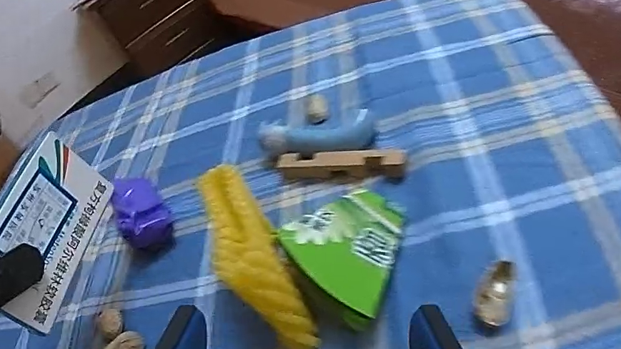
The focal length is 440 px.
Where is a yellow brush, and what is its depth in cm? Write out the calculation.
Position in the image: (257, 269)
Edge pixels: (218, 280), (278, 253)
Size in the image = sqrt((278 - 218)^2 + (280 - 253)^2) = 66 px
Physical size: about 2.6 cm
Distance from the camera = focal length * physical size / size in the image = 440 * 2.6 / 66 = 17.3 cm
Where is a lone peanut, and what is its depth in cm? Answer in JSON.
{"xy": [316, 109], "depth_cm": 29.1}
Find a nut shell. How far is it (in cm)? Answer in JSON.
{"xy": [495, 291], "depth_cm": 16.4}
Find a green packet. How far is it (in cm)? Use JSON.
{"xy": [349, 252], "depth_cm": 18.5}
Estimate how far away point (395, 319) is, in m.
0.181
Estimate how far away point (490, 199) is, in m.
0.202
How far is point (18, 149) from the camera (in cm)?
172.6
